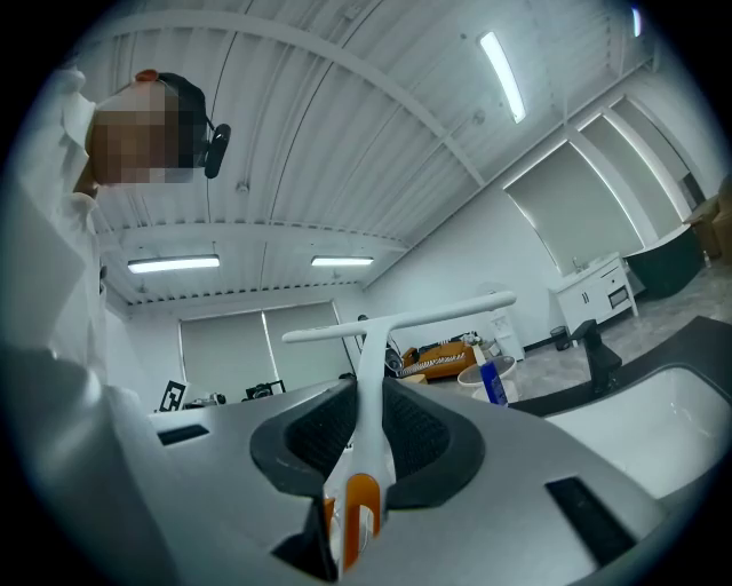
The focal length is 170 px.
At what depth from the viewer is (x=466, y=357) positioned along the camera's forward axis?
8.030ft

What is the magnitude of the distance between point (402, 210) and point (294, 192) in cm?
175.2

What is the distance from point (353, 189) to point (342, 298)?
10.291ft

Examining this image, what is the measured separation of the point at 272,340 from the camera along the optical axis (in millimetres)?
3460

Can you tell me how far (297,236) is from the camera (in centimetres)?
223.8

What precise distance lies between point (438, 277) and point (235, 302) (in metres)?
4.338

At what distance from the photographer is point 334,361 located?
4.086m

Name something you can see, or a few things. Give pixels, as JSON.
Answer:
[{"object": "squeegee", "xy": [370, 426]}]

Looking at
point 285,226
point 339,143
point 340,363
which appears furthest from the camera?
point 340,363

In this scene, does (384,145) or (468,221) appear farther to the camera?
(468,221)

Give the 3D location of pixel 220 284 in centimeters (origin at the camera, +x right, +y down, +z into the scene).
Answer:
(-280.6, -20.1, 265.6)

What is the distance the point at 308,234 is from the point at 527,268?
343.0cm

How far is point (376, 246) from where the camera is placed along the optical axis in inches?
125.03

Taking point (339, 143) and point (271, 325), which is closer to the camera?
point (339, 143)

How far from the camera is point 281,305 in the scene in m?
3.735

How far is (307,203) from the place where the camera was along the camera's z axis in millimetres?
1951

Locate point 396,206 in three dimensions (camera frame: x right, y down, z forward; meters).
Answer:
(0.444, -1.440, 2.604)

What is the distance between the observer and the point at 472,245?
110.40 inches
